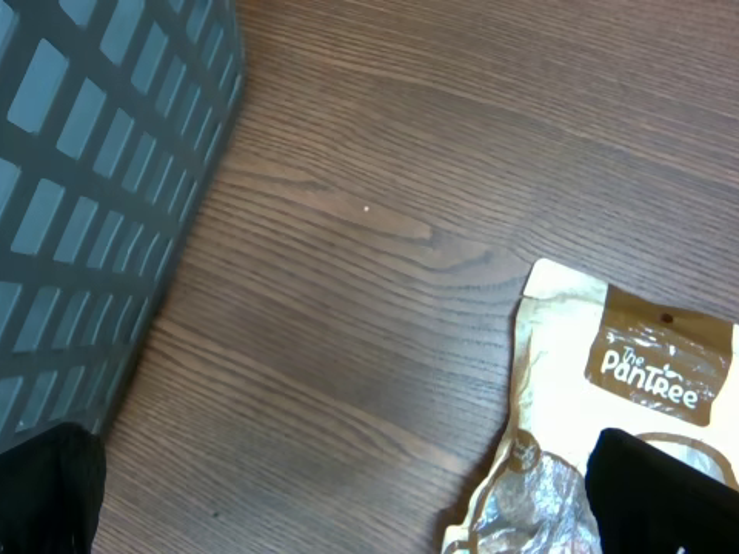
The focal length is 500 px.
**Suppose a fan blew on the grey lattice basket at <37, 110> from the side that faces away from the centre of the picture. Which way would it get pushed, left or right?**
right

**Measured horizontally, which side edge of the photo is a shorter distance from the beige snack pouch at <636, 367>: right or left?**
right

